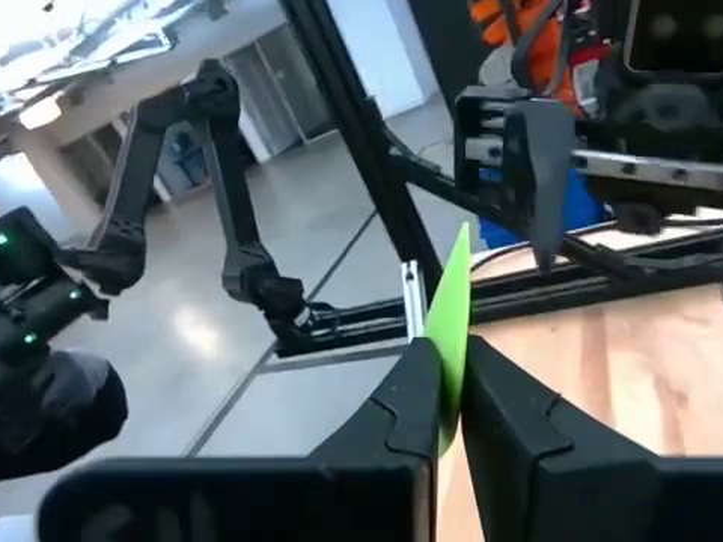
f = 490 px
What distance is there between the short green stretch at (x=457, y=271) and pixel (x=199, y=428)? 2.43 metres.
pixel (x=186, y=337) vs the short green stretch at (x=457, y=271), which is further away Pixel (x=186, y=337).
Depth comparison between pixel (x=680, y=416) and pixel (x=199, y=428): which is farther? Pixel (x=199, y=428).
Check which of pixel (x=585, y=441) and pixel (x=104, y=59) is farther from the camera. Pixel (x=104, y=59).
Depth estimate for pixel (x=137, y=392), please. 2.94 metres.
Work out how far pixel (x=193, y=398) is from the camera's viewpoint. 2.58 metres.
